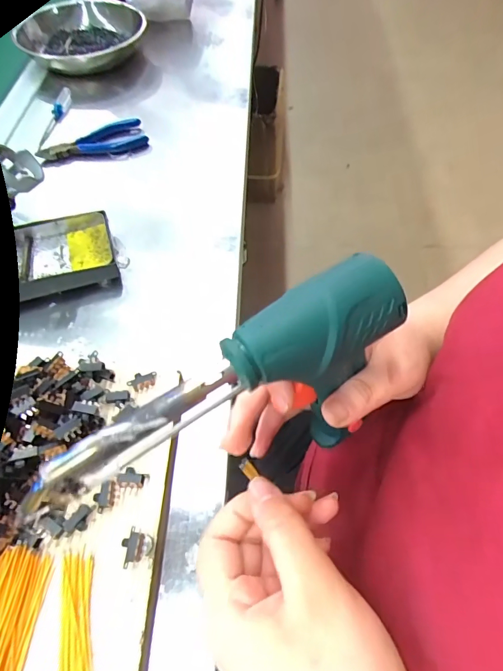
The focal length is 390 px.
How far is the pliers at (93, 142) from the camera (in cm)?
47.3
